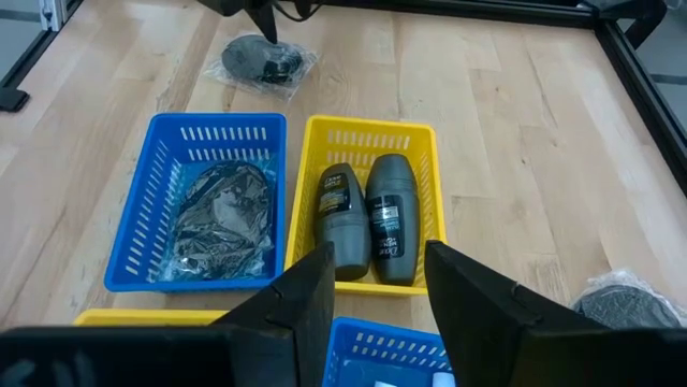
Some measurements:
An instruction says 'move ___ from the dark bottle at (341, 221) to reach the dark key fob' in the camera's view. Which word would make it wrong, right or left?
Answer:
right
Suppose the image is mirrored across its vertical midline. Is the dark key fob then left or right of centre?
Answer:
right
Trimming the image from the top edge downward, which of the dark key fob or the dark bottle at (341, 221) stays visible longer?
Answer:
the dark bottle
